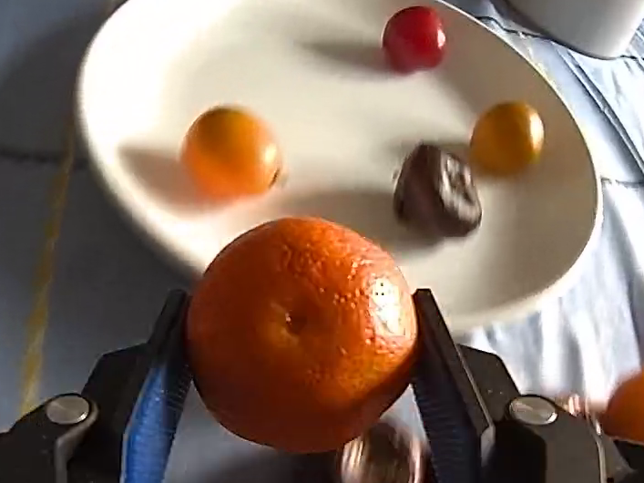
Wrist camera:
Estimate depth: the white dish at (x=279, y=41). 325 millimeters
Quick check: width of the big orange at (x=299, y=321)? 41 millimeters
How far away from the viewer does the big orange at (x=299, y=321) sit? 93 millimeters
